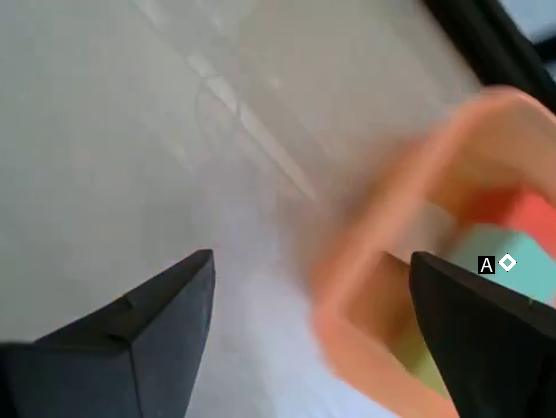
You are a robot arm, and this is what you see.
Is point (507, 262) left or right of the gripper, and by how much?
10.2 cm right
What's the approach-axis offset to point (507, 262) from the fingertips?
about 6.4 cm
